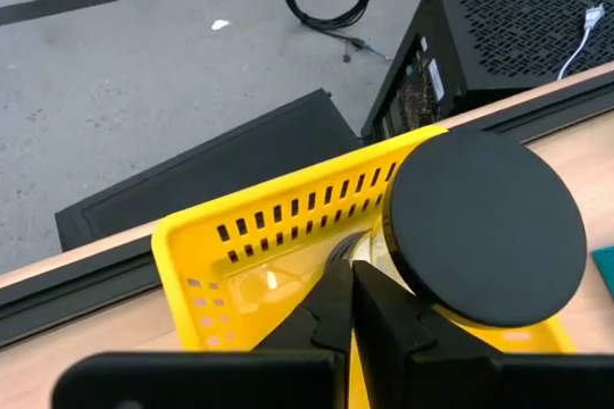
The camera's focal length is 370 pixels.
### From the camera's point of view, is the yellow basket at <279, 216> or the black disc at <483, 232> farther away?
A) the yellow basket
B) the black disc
A)

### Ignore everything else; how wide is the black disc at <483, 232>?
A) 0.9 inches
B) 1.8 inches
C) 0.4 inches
B)

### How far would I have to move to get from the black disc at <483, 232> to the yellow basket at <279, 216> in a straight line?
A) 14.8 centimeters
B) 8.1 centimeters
B)

